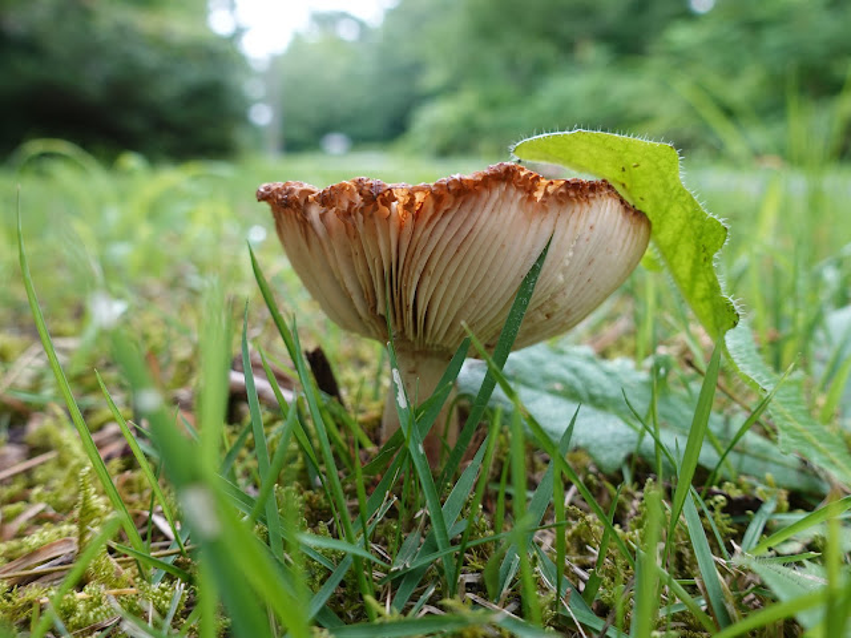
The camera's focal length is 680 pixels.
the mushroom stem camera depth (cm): 14.0
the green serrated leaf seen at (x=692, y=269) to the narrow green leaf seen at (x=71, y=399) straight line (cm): 11.0
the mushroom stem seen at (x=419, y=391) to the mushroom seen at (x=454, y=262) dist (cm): 3.5
